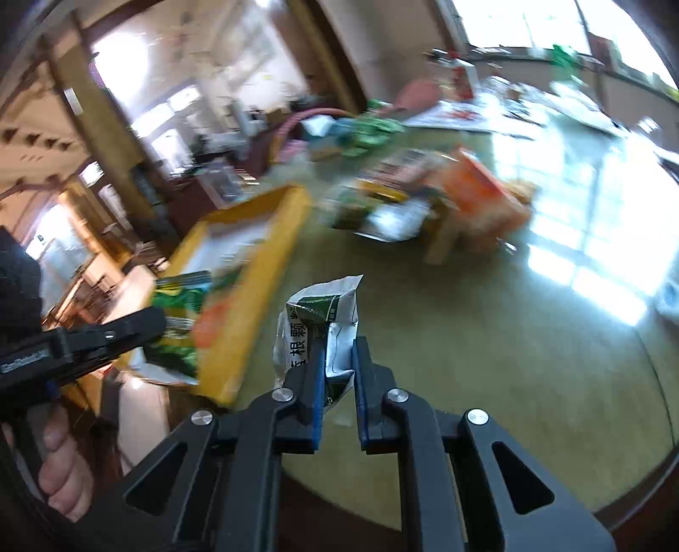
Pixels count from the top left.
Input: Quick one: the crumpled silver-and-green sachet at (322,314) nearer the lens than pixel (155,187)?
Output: Yes
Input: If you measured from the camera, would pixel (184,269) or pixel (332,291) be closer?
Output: Pixel (332,291)
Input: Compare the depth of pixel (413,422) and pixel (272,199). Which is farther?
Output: Pixel (272,199)
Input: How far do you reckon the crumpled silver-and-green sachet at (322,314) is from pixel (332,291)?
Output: About 0.013 m
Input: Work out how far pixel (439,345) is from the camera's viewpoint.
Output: About 0.194 m
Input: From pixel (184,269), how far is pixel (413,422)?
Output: About 0.444 m
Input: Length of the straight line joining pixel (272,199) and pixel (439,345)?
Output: About 0.323 m
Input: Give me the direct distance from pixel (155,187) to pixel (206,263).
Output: About 1.169 m
